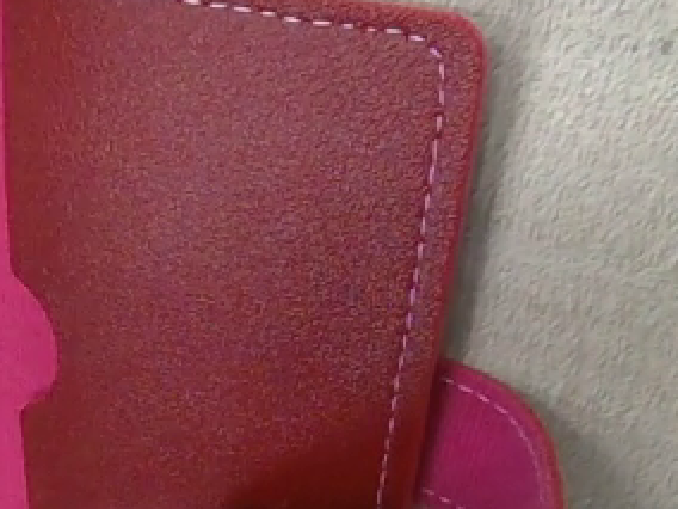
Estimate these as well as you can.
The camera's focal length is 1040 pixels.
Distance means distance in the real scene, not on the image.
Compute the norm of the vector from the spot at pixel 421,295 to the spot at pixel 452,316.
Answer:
0.007 meters
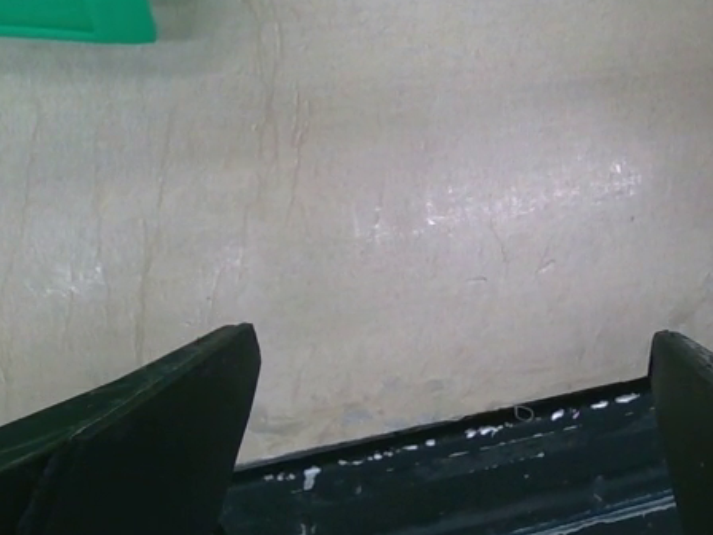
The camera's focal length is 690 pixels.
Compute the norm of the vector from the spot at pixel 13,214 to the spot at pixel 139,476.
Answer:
0.178 meters
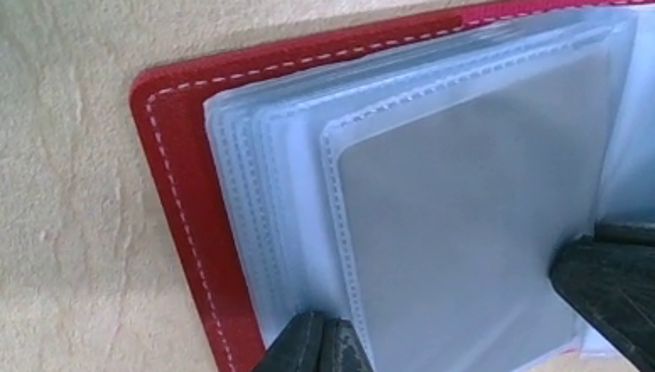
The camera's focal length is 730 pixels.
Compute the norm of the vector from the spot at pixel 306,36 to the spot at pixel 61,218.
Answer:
0.057 meters
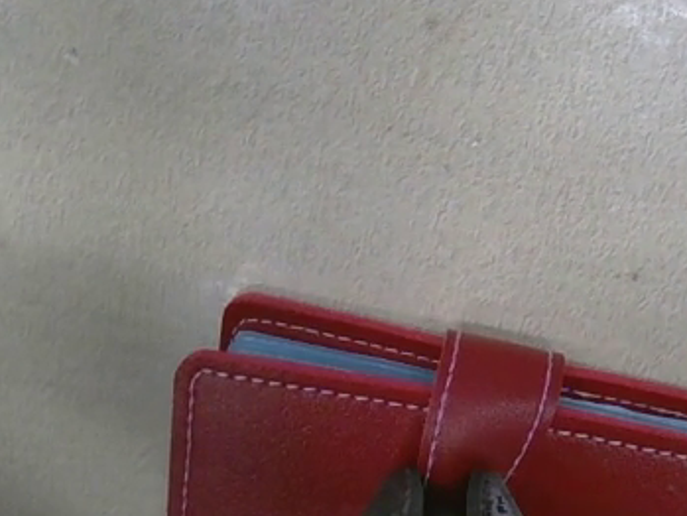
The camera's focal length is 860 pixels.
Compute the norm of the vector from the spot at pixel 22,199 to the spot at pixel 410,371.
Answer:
0.077 meters
